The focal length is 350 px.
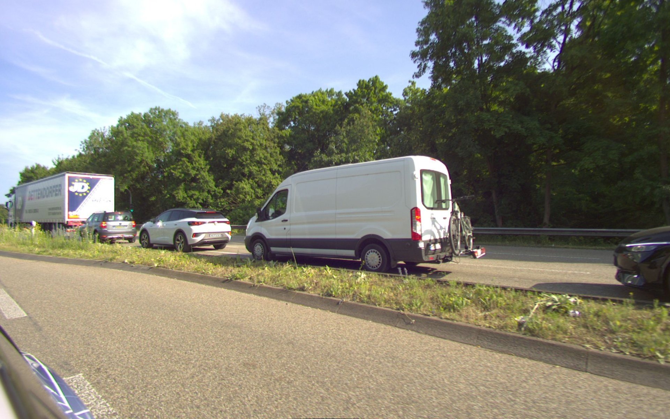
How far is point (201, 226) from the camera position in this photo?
12465 millimetres

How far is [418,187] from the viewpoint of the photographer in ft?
22.2

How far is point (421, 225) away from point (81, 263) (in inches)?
402

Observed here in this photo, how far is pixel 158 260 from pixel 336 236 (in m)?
5.11

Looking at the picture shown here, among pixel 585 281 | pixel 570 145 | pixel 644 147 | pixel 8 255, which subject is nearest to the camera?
pixel 585 281

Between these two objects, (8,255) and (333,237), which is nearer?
(333,237)

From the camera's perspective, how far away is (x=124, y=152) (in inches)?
1635

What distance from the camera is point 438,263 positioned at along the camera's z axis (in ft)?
23.0

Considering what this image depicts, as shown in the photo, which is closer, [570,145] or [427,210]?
[427,210]

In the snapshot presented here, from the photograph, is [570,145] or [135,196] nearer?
[570,145]

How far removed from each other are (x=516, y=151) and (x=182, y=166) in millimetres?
35810

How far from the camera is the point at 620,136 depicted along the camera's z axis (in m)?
16.8

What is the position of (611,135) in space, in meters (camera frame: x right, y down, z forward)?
(14.02, -3.51, 17.33)

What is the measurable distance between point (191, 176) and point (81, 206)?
18.1 meters

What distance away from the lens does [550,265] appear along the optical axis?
28.1ft

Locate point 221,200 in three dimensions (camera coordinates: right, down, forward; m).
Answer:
(-12.78, -0.90, 40.96)

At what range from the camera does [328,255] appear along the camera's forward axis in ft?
26.3

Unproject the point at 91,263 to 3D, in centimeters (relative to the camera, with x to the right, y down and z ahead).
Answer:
(-714, 160, 1045)

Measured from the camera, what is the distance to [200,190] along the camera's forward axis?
39781 mm

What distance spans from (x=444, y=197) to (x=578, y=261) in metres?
4.84

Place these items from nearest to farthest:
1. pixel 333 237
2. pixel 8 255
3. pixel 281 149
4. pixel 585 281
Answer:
pixel 585 281 → pixel 333 237 → pixel 8 255 → pixel 281 149

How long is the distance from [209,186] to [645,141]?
36562mm

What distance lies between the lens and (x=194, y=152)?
1753 inches
